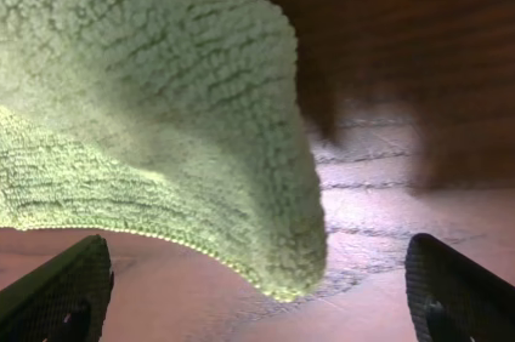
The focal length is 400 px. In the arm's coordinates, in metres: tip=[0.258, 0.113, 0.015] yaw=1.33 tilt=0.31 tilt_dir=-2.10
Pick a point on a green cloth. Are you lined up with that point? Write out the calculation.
Green cloth: at (81, 101)
Where the gripper would land: (251, 266)
Gap right in the picture ~ -0.035 m
Gap up in the picture ~ 0.041 m
Picture right, in the arm's axes = (cos(yaw), sin(yaw)) = (cos(1.33), sin(1.33)) = (0.238, 0.971)
Picture up, in the arm's axes = (-sin(yaw), cos(yaw)) = (-0.971, 0.238)
Move = gap right * picture right + gap up * picture up = -0.035 * (0.238, 0.971) + 0.041 * (-0.971, 0.238) = (-0.048, -0.024) m
Goal = tip + move = (0.258, 0.113) + (-0.048, -0.024) = (0.210, 0.089) m
Distance to move = sqrt((-0.048)**2 + (-0.024)**2) = 0.054 m
Lined up (within 0.02 m)? 0.054 >= 0.02, so no
